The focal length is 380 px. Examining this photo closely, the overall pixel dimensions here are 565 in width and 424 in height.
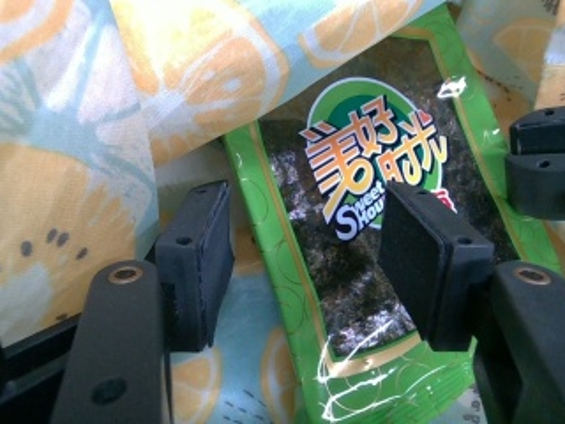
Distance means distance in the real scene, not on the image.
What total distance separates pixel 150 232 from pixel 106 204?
0.45 inches

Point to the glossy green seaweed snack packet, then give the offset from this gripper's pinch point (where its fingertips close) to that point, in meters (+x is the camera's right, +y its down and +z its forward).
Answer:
[366, 212], offset (0.016, -0.002, 0.004)

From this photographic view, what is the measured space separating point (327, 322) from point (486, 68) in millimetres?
133

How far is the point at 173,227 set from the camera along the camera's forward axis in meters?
0.08

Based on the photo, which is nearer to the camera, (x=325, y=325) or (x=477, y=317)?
(x=477, y=317)

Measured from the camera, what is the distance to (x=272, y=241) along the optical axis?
0.10 meters

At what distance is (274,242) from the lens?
3.96 inches

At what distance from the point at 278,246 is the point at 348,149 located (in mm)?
40

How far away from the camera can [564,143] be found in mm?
128

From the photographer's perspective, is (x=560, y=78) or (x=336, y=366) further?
(x=560, y=78)

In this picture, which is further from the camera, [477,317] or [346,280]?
[346,280]

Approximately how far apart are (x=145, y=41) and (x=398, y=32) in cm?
9.3

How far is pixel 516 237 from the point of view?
13.0 centimetres

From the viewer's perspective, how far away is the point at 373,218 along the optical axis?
4.56 inches

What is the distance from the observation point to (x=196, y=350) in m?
0.07

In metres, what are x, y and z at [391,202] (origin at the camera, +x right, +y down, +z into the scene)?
(0.026, -0.002, 0.093)

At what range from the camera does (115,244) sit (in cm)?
8.2

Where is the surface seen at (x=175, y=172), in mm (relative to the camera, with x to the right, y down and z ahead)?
(-32, -12, 115)
